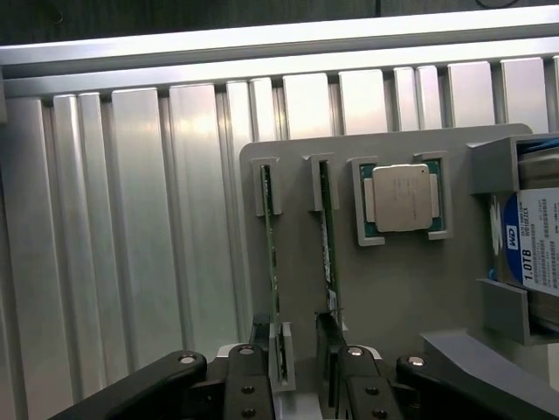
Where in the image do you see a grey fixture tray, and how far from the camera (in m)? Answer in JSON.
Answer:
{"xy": [393, 289], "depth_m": 0.237}

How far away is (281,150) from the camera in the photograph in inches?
9.26

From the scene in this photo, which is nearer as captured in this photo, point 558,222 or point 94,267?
point 558,222

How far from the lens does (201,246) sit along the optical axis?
24.1 centimetres

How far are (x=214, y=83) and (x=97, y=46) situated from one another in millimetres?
84

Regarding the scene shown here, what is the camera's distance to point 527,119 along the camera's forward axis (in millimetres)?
247

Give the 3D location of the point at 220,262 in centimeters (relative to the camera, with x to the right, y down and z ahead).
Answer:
(-4.1, 3.4, 24.1)

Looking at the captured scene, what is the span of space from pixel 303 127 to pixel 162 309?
0.161m

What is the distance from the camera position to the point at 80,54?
0.771ft

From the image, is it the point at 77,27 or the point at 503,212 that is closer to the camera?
the point at 503,212

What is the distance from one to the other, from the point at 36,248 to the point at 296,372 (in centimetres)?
19.8

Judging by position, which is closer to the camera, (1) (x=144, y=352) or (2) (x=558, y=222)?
(2) (x=558, y=222)

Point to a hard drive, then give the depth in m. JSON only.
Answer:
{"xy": [532, 250], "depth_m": 0.199}

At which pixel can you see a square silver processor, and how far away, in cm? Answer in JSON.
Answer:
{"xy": [402, 197], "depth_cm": 22.3}

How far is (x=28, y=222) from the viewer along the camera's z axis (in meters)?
0.235

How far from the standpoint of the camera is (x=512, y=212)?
0.212 m

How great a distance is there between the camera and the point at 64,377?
0.777ft

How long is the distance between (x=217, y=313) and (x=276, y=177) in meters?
0.106

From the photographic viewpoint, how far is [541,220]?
0.191 meters

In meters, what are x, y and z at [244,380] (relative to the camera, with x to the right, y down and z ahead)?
(-0.009, 0.044, 0.092)
